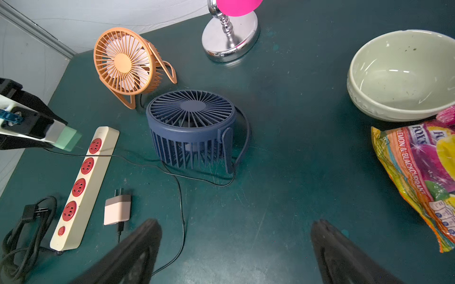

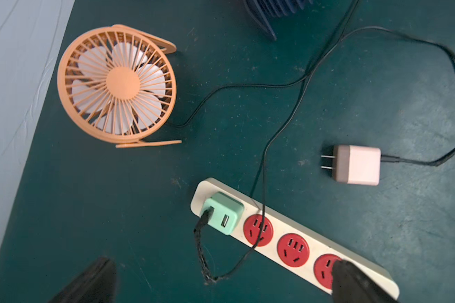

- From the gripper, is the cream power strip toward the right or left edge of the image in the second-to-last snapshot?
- left
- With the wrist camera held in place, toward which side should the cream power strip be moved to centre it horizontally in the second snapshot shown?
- left
